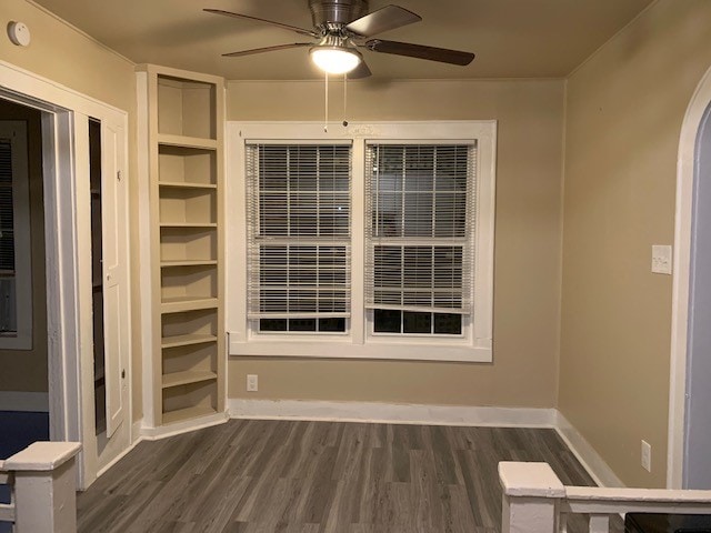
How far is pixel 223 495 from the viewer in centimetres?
288

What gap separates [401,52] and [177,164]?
2225 millimetres

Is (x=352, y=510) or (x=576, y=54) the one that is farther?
(x=576, y=54)

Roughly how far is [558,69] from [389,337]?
235 cm

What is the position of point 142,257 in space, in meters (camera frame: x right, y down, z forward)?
(-1.52, -0.07, 3.61)

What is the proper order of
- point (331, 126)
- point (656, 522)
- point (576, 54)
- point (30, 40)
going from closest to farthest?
point (656, 522) < point (30, 40) < point (576, 54) < point (331, 126)

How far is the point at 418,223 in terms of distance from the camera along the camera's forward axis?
4.01 m

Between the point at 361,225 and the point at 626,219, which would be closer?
the point at 626,219

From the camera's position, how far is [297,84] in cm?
394

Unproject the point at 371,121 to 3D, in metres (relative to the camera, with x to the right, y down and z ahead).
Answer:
(0.13, -1.13, 3.92)

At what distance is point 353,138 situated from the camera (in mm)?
3936

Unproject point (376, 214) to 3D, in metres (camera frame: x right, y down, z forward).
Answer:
(0.16, -0.41, 4.00)

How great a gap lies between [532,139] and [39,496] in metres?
3.70

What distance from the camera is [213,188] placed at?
3.86m

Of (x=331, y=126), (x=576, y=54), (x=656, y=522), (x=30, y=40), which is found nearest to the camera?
(x=656, y=522)

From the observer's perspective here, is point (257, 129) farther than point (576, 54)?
Yes

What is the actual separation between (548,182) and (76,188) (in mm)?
3230

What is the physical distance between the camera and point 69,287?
113 inches

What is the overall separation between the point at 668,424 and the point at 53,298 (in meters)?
3.25

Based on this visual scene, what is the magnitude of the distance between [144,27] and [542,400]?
3769 millimetres

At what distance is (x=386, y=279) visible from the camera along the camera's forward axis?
13.3 feet

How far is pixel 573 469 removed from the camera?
3244mm

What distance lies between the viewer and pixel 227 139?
3.97 metres
